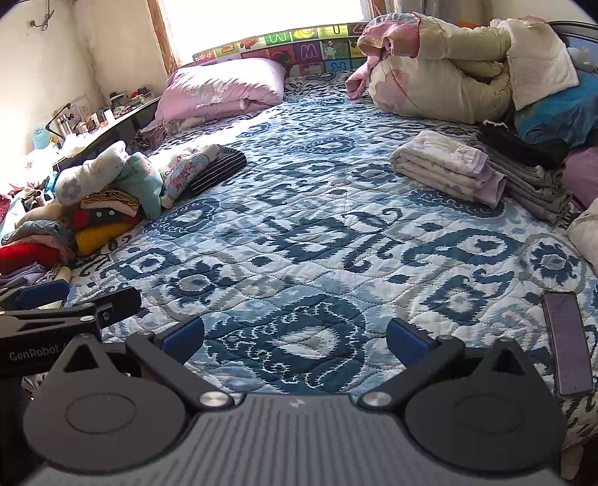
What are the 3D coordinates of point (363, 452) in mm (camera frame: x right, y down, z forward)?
(13, 37, 41)

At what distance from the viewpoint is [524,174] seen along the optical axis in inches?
15.80

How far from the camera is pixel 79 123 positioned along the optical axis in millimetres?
1390

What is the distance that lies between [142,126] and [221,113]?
3.649 ft

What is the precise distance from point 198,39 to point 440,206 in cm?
193.1

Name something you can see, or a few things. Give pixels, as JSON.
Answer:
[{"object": "phone", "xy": [566, 342]}]

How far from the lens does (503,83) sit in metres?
0.581

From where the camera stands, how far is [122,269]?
1.635 feet

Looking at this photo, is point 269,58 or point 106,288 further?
point 269,58

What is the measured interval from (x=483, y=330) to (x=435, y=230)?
0.648 feet

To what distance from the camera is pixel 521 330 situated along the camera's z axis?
10.14 inches

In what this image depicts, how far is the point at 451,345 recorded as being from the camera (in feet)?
0.257

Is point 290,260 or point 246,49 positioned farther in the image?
point 246,49

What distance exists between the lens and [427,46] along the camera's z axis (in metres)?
0.571

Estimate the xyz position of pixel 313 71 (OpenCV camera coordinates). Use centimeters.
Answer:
(11.7, -117.2, 152.7)

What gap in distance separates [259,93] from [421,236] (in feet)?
3.668

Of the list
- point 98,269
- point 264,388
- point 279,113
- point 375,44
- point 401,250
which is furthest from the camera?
point 279,113

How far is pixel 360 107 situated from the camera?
1010 mm
